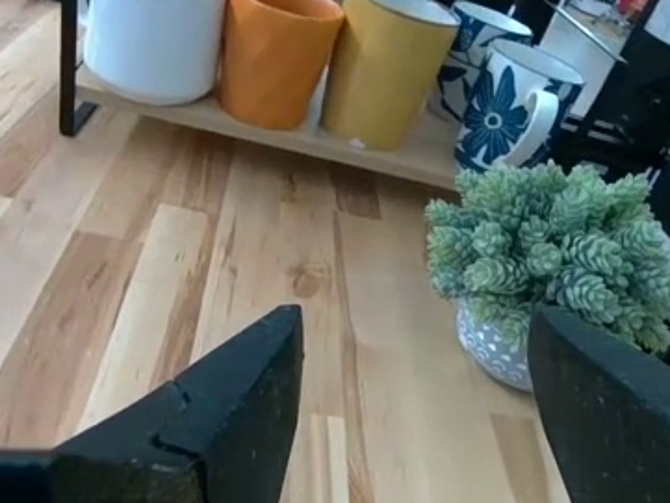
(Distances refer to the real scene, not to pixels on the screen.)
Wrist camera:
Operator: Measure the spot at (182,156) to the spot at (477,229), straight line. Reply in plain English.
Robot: My estimate is 27.2 centimeters.
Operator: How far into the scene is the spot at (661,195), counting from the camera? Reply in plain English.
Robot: Estimated at 272.8 centimeters.
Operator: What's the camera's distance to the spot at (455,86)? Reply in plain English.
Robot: Looks like 57.0 centimeters.
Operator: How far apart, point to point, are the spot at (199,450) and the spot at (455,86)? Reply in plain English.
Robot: About 55.5 centimeters.
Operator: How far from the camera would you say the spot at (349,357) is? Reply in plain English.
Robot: The camera is 37.9 centimeters from the spot at (349,357).
